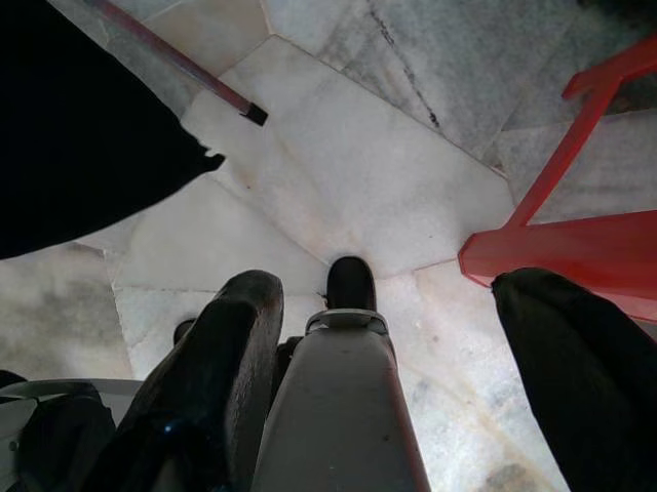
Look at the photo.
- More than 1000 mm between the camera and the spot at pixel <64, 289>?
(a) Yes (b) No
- (b) No
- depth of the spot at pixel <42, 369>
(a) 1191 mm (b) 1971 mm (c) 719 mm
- (c) 719 mm
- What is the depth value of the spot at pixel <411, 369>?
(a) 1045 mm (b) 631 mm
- (b) 631 mm
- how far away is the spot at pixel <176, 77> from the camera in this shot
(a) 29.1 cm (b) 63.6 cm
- (b) 63.6 cm
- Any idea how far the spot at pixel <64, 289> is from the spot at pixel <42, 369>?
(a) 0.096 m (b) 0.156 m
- (b) 0.156 m
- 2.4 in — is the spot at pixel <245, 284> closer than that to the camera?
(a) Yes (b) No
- (b) No
